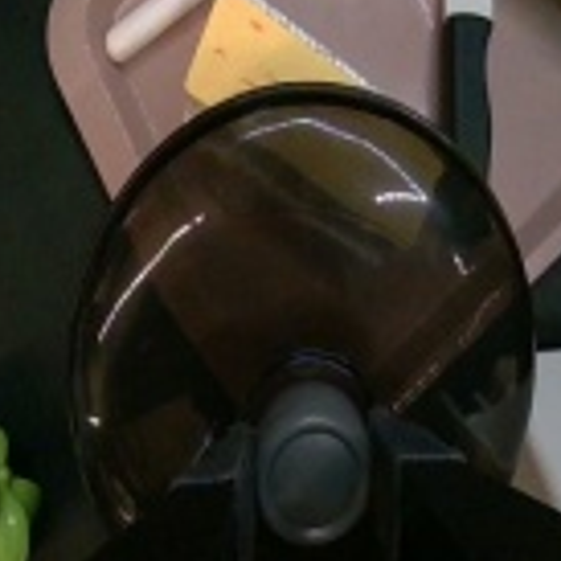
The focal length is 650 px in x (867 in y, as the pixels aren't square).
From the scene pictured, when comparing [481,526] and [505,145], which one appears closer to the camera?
[481,526]

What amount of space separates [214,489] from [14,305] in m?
0.173

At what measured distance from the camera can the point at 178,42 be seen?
253mm

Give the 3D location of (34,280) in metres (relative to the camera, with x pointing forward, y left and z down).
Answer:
(0.252, 0.096, 0.000)

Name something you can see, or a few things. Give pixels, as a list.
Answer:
- yellow wedge (268, 47)
- lid (288, 300)

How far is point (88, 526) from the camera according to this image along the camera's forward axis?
9.81 inches

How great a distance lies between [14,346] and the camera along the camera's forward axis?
0.251 meters

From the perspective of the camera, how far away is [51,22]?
0.248 m

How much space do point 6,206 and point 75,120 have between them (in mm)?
38

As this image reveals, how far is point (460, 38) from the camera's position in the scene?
0.244 metres

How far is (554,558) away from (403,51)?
0.199m

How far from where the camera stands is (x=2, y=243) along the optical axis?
252 mm

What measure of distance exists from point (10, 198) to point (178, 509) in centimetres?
18.3

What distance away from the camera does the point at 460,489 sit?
0.102m

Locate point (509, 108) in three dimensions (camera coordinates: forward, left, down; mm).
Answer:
(259, -90, -50)

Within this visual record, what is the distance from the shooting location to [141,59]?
9.99 inches
